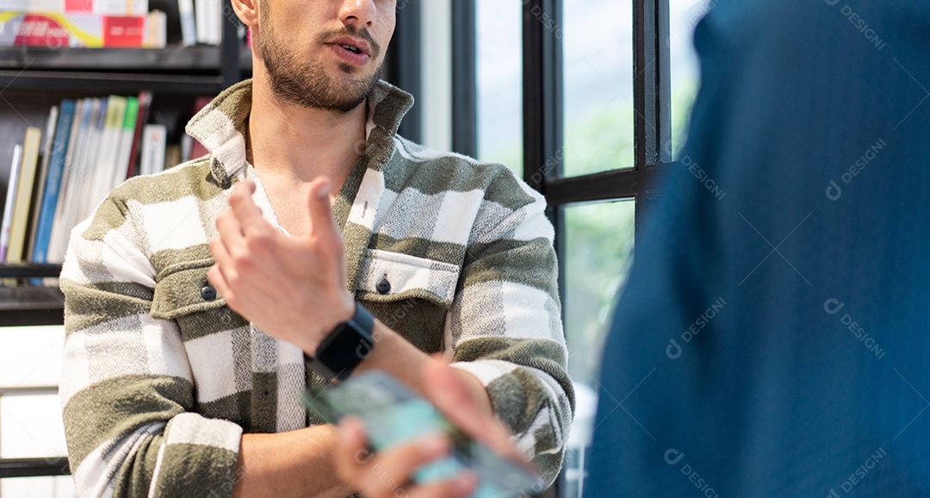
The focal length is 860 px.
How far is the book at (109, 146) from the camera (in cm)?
197.3
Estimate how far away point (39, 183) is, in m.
1.955
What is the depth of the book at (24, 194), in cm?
195.0
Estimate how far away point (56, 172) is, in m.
1.953
